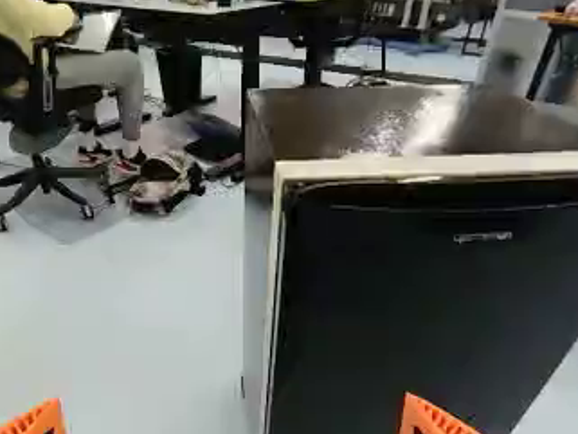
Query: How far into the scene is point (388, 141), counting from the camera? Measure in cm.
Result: 61.6
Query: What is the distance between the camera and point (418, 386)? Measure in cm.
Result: 66.6
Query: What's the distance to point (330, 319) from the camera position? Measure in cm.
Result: 56.8
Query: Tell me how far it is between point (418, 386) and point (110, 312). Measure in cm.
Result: 111.3
